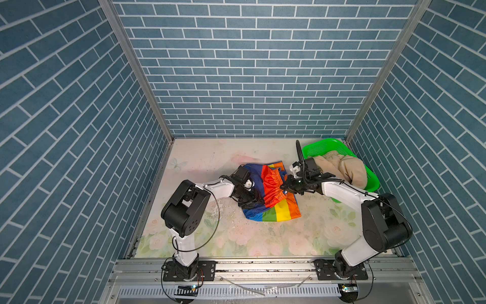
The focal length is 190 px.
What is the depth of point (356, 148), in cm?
119.6
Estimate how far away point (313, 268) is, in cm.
76.7
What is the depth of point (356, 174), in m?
0.924
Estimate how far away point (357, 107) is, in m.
1.103
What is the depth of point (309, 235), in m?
0.844
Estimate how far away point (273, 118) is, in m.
1.159
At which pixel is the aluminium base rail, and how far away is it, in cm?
(405, 271), 76.5 cm
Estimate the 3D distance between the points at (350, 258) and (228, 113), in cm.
91.3
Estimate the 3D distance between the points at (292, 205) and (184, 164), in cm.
66.1
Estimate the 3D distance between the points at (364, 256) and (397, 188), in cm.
47.4
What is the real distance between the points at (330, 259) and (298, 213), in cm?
22.4
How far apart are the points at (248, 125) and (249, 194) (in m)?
0.519
